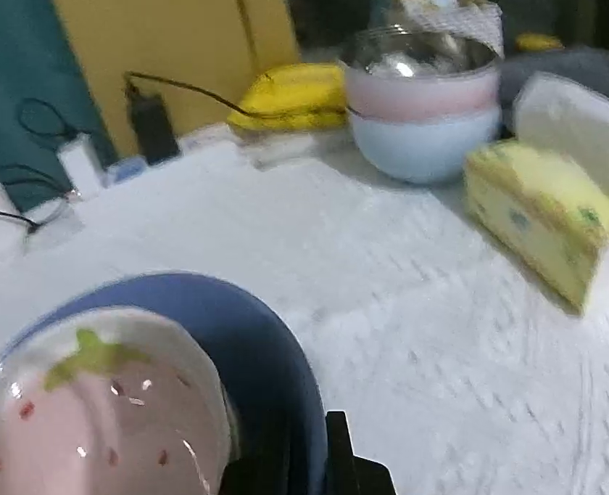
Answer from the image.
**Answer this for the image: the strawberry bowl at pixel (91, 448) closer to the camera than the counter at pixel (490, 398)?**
Yes.

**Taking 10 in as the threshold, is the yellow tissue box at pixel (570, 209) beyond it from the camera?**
No.

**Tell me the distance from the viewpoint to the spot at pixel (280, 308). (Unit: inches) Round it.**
Its depth is about 11 in.

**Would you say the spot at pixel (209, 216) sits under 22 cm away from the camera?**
No.

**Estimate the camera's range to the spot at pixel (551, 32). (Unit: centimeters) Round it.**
Somewhere near 97 cm.

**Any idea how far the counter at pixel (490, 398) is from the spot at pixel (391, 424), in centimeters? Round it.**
About 5 cm apart.

